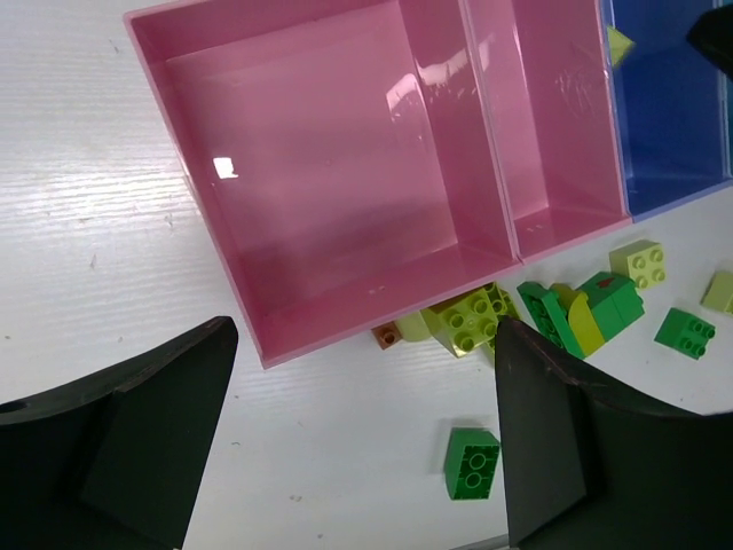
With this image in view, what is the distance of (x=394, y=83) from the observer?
0.916ft

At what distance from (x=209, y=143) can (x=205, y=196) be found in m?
0.059

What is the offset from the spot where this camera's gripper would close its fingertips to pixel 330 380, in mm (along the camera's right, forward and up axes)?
(-19, 165, -54)

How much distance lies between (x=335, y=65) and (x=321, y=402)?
220 millimetres

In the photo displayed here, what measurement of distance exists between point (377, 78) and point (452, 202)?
0.091m

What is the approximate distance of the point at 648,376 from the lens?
15.21 inches

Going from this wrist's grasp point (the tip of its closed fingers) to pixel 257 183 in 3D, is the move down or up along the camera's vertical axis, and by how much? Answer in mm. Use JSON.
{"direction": "up", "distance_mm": 74}

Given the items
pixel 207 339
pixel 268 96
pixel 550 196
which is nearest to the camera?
pixel 207 339

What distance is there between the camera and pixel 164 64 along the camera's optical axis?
239 millimetres

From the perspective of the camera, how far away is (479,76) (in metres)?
0.222

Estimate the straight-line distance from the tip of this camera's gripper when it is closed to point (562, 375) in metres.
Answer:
0.074

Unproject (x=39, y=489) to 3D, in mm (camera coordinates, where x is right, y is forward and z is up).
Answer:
(-49, 67, -32)

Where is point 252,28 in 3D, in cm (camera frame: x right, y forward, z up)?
(-6.1, 23.8, 13.4)

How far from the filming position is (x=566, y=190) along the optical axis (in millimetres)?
300

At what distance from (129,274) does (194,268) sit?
0.121ft

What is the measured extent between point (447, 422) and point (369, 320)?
15.5 cm

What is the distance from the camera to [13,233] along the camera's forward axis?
0.249 m

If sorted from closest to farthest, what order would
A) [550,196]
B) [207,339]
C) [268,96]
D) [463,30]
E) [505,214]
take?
[207,339] → [463,30] → [505,214] → [268,96] → [550,196]

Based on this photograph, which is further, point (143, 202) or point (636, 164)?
point (636, 164)

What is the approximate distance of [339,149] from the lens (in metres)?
0.280

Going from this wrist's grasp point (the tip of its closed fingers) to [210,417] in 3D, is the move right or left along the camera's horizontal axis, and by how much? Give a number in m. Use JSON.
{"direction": "left", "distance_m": 0.039}

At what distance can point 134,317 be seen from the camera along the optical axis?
0.274 meters

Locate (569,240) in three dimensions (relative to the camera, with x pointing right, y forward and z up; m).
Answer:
(0.114, 0.252, 0.022)

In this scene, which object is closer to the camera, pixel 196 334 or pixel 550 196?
pixel 196 334

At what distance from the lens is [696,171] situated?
0.941ft
